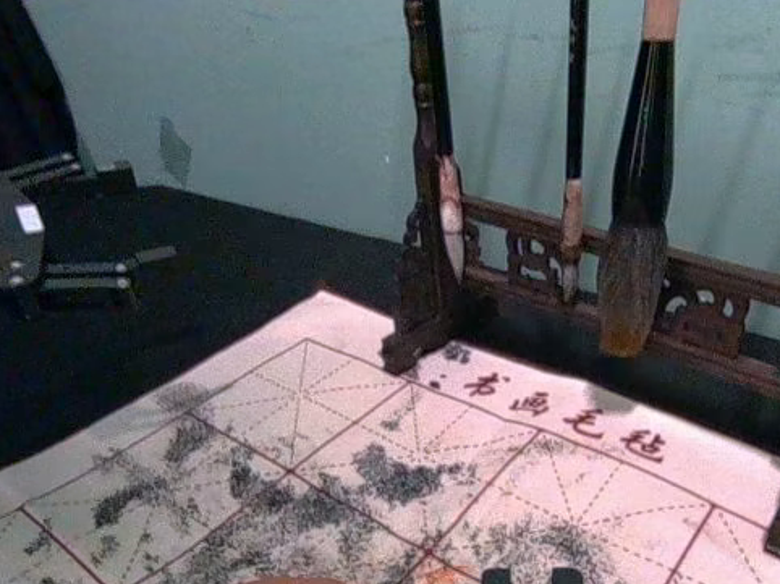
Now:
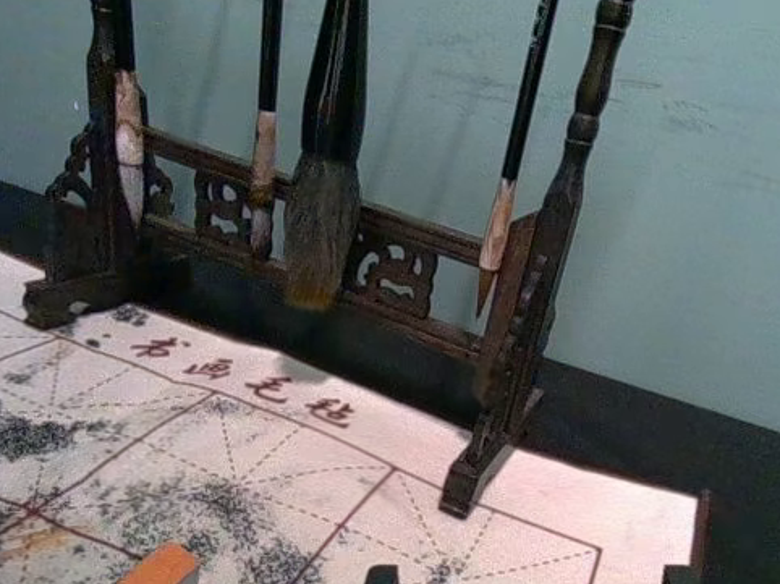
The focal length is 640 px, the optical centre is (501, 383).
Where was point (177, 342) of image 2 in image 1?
[498, 377]
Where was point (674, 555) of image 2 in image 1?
out of view
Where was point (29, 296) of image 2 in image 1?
[386, 350]
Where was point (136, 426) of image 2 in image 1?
[485, 468]
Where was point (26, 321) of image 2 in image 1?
[384, 368]
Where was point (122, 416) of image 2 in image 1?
[471, 458]
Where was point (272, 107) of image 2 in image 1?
[578, 174]
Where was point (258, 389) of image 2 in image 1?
[575, 423]
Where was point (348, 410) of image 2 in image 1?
[660, 441]
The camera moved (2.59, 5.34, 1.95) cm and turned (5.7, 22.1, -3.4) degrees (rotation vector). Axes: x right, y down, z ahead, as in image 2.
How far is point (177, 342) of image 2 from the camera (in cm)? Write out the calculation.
Match in image 1: (498, 377)
Lens distortion: small
Corrected for the turn = (498, 377) rotated by (-5.7, -22.1, 3.4) degrees = (235, 436)
Shift in y = 436 - 342 = 94 px
Pixels from centre = 436 - 383 = 53 px
Depth = (focal length * move down - pixels from centre * move ahead) / shift = (640 * 5.34 - 53 * 1.95) / 94 = (3417.6 - 103.35) / 94 = 3314.25 / 94 = 35.3 cm
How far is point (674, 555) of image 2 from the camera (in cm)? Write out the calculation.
Match in image 1: out of view, so can't triangulate
Depth by eye: about 28.2 cm
